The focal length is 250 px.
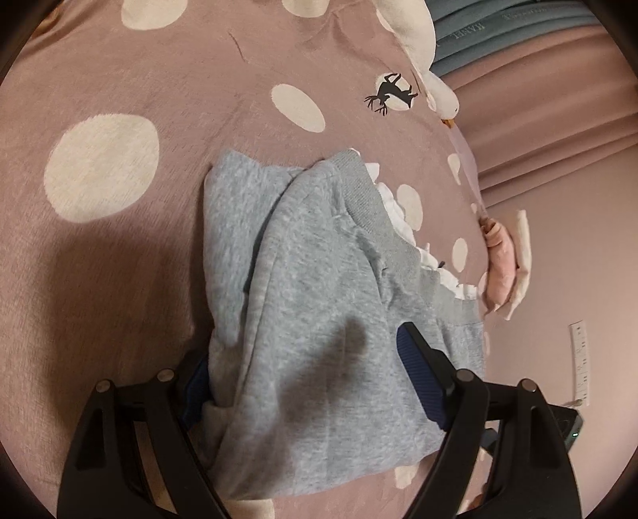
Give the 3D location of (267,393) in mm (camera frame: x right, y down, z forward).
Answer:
(-21, 53, 87)

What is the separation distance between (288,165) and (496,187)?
1578 millimetres

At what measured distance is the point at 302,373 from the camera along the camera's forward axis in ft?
0.35

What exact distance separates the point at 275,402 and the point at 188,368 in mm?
38

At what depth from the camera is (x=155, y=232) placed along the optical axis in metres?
0.10

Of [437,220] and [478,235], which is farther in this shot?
[478,235]

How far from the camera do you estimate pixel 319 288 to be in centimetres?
13.3

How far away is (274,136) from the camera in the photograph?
0.17 metres

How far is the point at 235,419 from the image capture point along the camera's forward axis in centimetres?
7.5

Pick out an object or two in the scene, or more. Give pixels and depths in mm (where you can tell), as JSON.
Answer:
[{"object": "grey fleece garment", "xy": [319, 304], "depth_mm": 129}, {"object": "pink spotted blanket", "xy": [120, 100]}]

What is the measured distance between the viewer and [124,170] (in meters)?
0.09

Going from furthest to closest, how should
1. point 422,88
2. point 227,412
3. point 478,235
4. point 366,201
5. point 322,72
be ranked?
point 478,235
point 422,88
point 322,72
point 366,201
point 227,412

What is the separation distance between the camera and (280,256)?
11.9 centimetres

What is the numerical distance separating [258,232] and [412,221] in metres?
0.26

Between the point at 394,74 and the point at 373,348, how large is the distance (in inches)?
14.65

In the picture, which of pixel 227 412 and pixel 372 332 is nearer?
pixel 227 412

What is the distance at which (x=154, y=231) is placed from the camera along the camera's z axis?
0.315ft

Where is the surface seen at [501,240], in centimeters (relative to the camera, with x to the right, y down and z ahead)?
(43.6, -4.9, 46.1)
